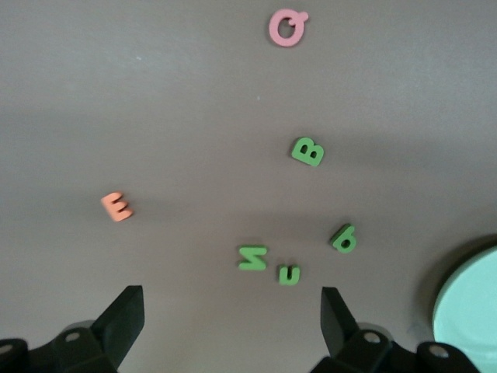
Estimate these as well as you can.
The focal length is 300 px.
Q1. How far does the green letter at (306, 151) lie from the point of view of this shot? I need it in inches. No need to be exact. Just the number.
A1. 13

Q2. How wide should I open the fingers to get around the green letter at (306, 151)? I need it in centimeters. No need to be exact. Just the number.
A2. 3

